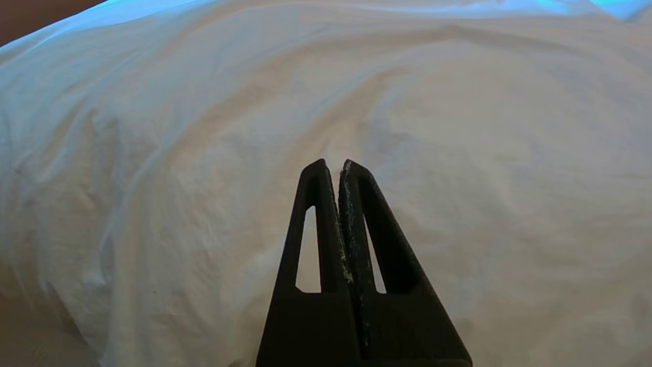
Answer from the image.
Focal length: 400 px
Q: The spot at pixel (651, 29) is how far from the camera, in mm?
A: 466 mm
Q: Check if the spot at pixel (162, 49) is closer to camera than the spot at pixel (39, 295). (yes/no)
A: yes
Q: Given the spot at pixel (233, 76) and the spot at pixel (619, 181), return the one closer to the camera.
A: the spot at pixel (619, 181)
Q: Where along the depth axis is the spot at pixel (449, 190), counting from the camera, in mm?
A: 327 mm
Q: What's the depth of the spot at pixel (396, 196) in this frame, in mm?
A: 333 mm
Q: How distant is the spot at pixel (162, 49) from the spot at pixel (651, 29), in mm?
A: 551 mm
